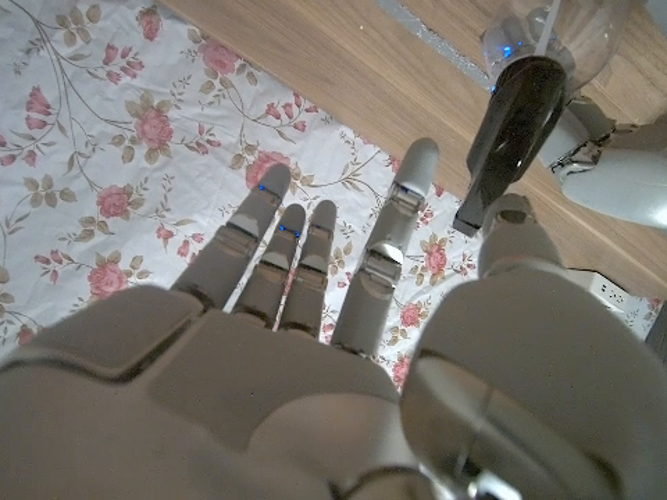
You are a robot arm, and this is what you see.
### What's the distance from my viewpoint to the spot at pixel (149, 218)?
500 millimeters

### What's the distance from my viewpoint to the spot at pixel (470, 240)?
701 millimeters

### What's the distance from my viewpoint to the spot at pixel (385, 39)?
370 millimeters

